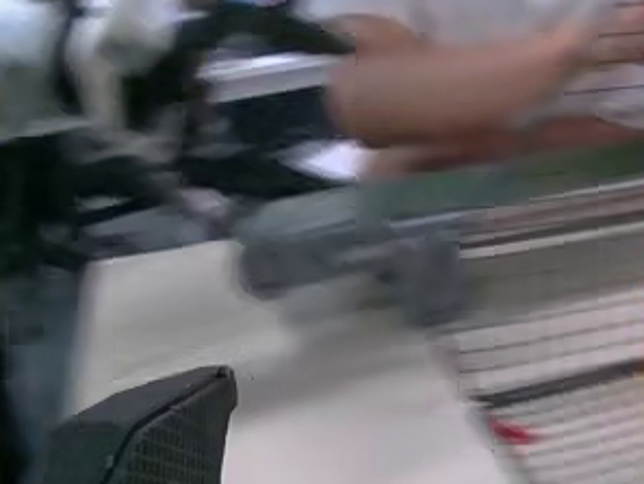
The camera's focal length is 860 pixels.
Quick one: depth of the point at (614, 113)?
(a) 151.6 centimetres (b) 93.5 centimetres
b
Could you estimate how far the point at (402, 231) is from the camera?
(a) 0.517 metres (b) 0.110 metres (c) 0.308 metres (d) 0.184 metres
a
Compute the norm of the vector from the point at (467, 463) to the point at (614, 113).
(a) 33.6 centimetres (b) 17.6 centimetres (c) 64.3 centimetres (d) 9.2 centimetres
c
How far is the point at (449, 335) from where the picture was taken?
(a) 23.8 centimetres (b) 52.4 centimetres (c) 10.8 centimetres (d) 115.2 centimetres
b
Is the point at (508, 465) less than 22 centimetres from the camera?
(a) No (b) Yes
a
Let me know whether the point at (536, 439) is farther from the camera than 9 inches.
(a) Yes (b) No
a
